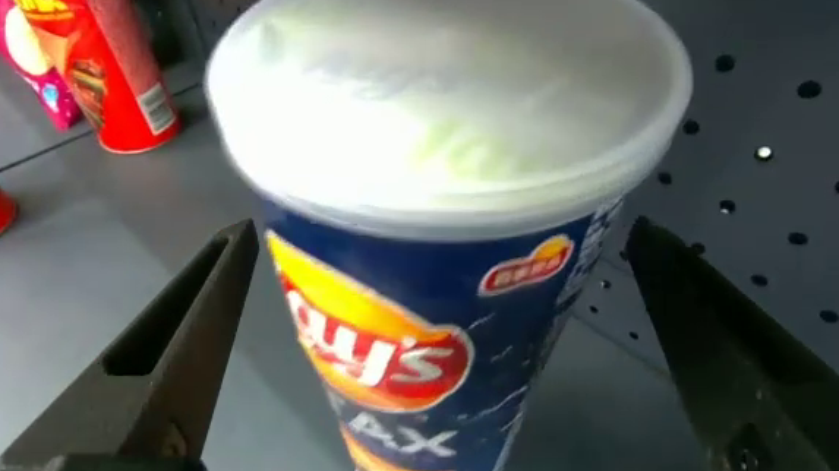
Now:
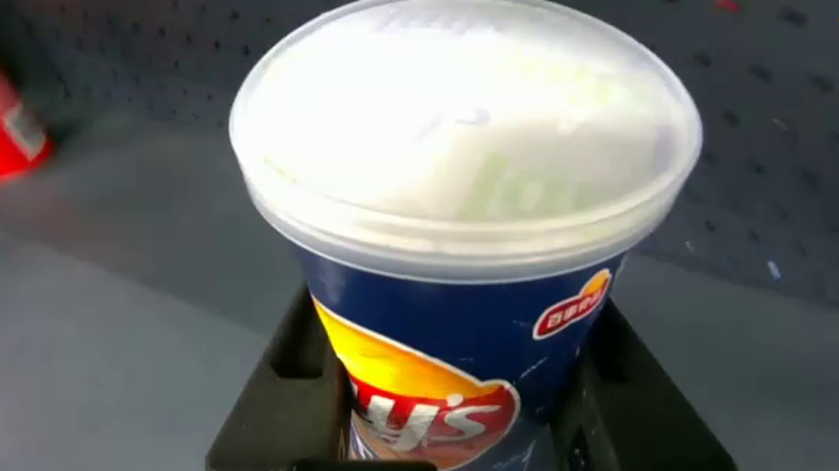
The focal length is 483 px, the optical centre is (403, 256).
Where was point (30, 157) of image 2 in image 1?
[153, 135]
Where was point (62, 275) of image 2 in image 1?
[132, 266]
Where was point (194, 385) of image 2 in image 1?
hidden
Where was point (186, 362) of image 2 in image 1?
hidden
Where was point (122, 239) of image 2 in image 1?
[199, 243]
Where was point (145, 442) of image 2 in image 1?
out of view
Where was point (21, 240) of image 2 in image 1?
[115, 217]
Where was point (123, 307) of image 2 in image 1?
hidden
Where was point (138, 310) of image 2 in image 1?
hidden
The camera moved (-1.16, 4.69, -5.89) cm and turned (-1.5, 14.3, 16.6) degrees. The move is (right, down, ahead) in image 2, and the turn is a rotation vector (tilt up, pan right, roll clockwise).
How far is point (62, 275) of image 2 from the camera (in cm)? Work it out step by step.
Same point in image 1: (132, 266)
Lens distortion: small
Corrected for the turn = (132, 266) rotated by (1.5, -14.3, -16.6) degrees = (-37, 366)
Parallax in x = -37 - 62 = -99 px
Pixels from centre = -37 - 403 = -440 px
Depth = (focal length · move right - pixels from centre · move ahead) / parallax = (483 · (-1.16) - (-440) · (-5.89)) / (-99) = (-560.28 - 2591.6) / (-99) = -3151.88 / (-99) = 31.8 cm
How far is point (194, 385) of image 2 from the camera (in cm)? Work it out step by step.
Same point in image 1: hidden, so can't triangulate
Estimated depth ≈ 27.1 cm
